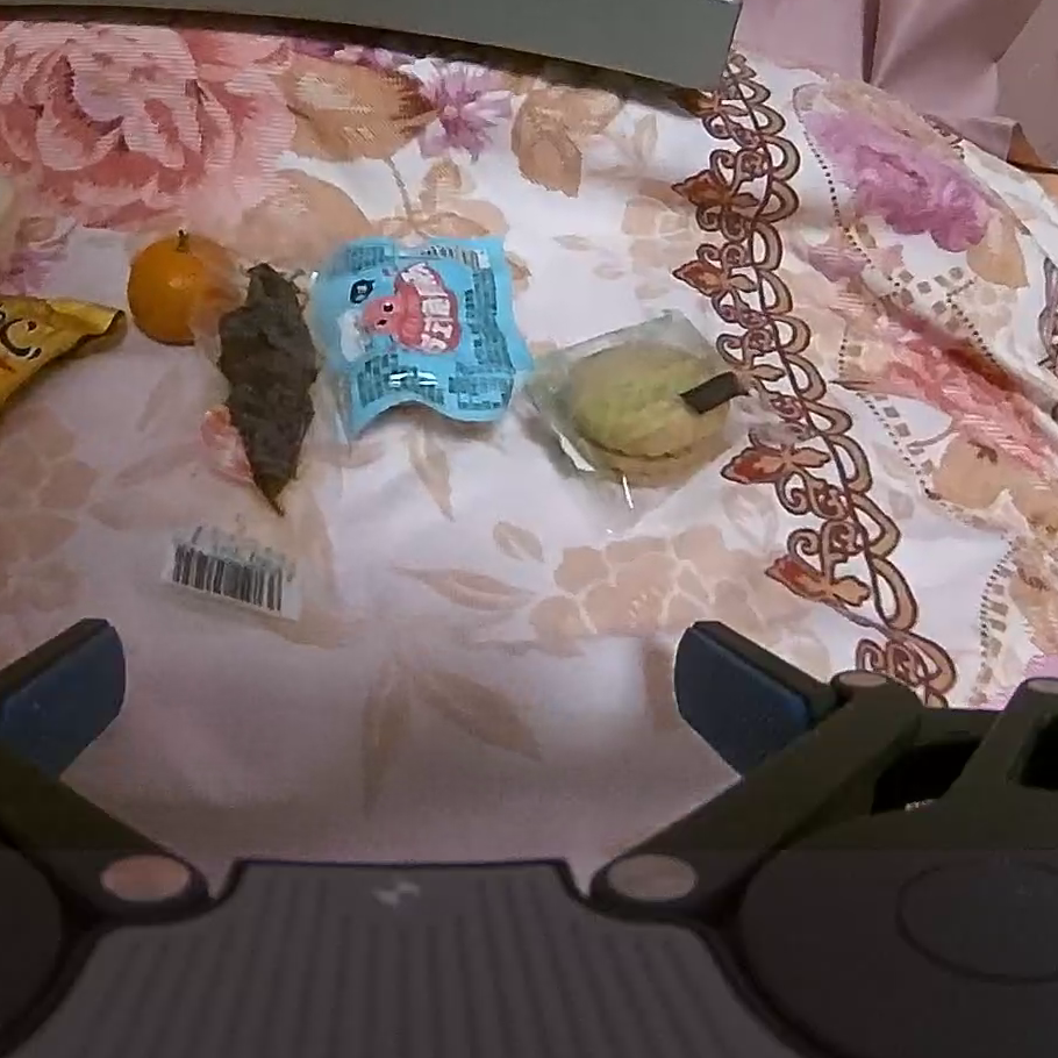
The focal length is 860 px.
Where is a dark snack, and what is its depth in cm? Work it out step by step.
Position in the image: (269, 376)
Opposite edges: (227, 397), (318, 376)
Apparent span = √((318 - 227)² + (397 - 376)²) = 93 px
True span ≈ 2.5 cm
Depth = focal length · true span / apparent span = 860 · 2.5 / 93 = 23.1 cm
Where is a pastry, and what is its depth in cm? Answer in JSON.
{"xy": [641, 410], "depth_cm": 22.5}
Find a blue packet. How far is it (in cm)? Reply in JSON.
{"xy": [420, 335], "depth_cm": 24.8}
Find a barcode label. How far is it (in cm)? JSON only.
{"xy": [234, 570], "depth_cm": 19.7}
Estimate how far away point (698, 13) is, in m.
0.268
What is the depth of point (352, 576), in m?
0.202
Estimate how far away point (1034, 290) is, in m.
0.284
